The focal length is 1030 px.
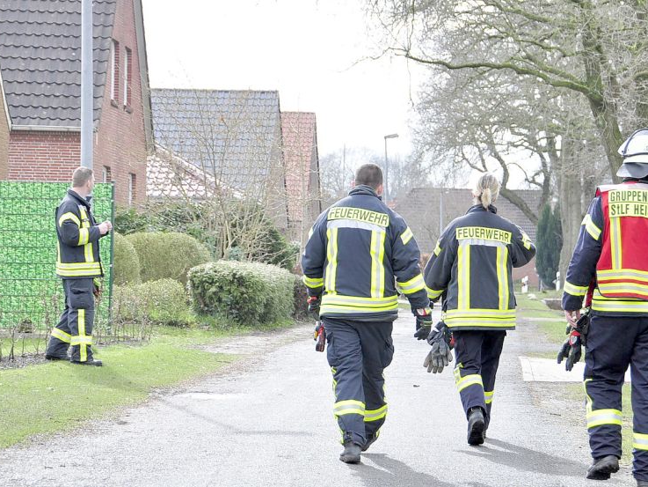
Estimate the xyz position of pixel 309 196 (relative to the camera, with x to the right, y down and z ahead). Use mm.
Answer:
(-377, -1248, 27625)

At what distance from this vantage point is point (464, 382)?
736cm

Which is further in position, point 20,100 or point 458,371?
point 20,100

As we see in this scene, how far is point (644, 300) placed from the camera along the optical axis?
6.08 metres

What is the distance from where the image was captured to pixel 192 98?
24935mm

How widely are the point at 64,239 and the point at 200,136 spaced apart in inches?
516

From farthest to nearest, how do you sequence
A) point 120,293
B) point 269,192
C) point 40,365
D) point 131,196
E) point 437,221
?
point 437,221
point 131,196
point 269,192
point 120,293
point 40,365

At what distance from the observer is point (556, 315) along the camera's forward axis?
100 feet

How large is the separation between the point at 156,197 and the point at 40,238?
10.9m

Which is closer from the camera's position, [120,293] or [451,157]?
[120,293]

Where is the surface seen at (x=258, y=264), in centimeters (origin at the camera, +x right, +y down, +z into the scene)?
(-129, 41, 2025)

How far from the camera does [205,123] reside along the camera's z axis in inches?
931

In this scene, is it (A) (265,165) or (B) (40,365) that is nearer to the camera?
(B) (40,365)

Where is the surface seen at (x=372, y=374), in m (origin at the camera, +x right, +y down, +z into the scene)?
(0.33, 0.89, 7.02)

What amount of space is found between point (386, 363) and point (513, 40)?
1635 centimetres

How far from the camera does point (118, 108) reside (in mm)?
27589

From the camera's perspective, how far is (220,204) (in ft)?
74.9

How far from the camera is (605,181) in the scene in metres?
43.9

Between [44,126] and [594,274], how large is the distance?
20.5m

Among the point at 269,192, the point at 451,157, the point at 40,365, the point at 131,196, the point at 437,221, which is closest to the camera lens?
the point at 40,365

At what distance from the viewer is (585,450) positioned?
7.20 metres

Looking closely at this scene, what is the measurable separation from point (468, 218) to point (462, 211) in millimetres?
71792

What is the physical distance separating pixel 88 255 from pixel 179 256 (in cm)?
1016
